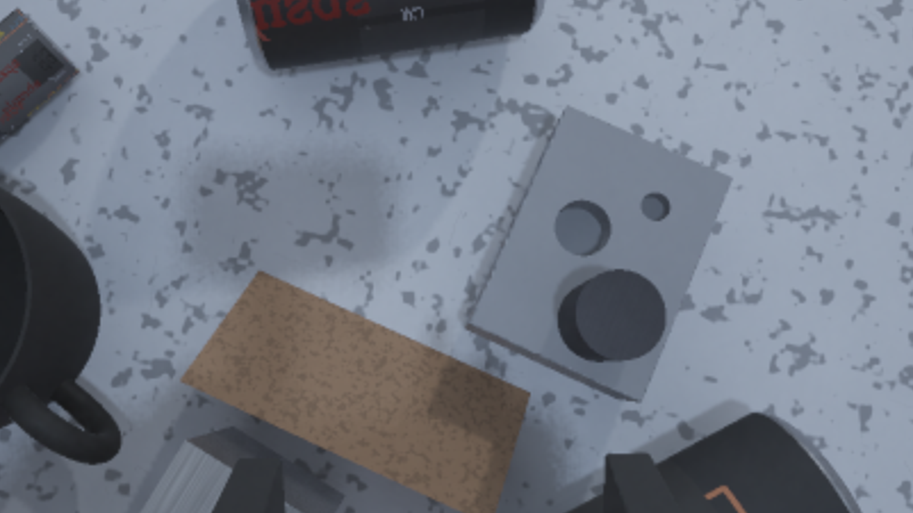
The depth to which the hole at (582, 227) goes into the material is 1.6 cm.
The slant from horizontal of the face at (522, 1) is 65 degrees.
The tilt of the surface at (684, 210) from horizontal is 0 degrees.
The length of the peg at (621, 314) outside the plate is 3.6 cm.
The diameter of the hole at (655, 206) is 1.1 cm.
